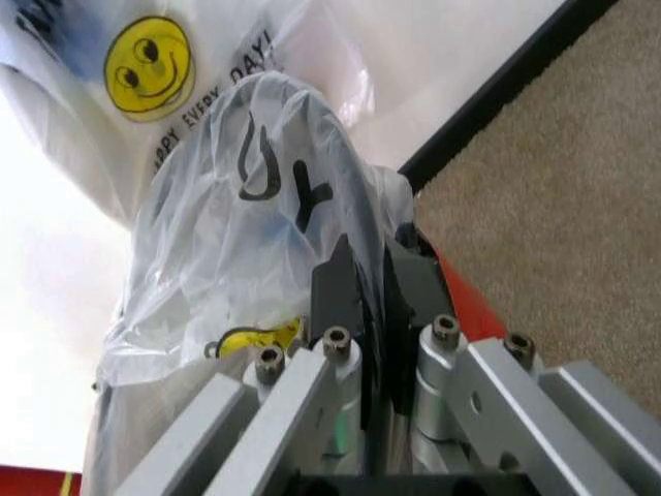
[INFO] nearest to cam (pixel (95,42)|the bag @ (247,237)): The bag @ (247,237).
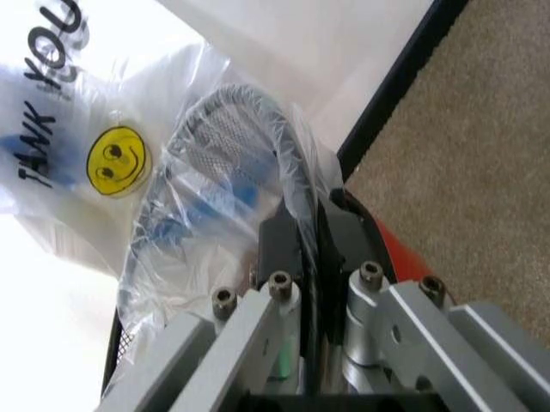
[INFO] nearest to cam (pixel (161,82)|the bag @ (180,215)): The bag @ (180,215).
